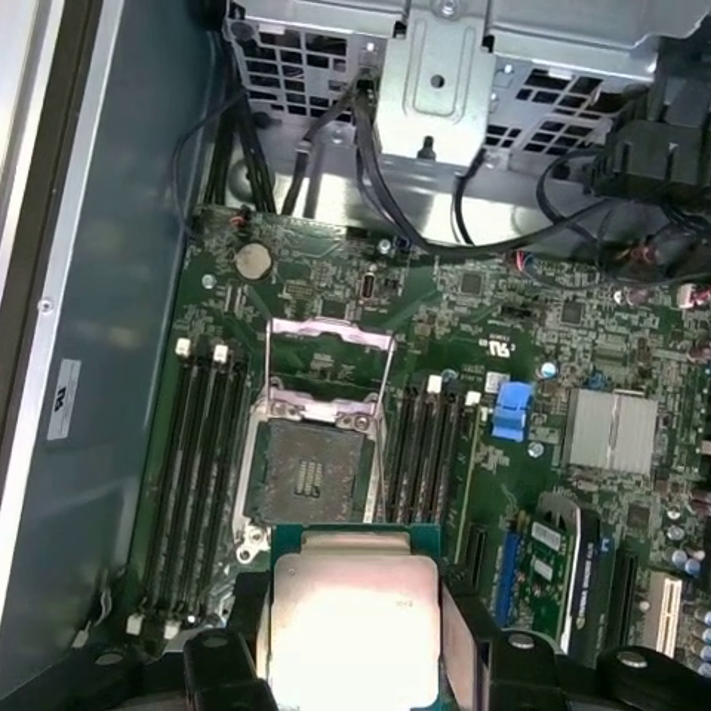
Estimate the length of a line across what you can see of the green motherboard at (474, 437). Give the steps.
Real size ≈ 30.2 cm
Edge pixels: (154, 420), (699, 450)
Apparent size = √((699 − 154)² + (450 − 420)²) = 546 px
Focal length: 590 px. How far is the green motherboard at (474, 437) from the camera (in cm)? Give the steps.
Distance = focal length × real size ÷ apparent size = 590 × 30.2 ÷ 546 = 32.6 cm
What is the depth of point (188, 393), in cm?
32.4
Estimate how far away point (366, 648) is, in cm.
14.7
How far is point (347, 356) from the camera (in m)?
0.328
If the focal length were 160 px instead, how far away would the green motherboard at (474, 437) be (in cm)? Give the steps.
Distance = focal length × real size ÷ apparent size = 160 × 30.2 ÷ 546 = 8.8 cm
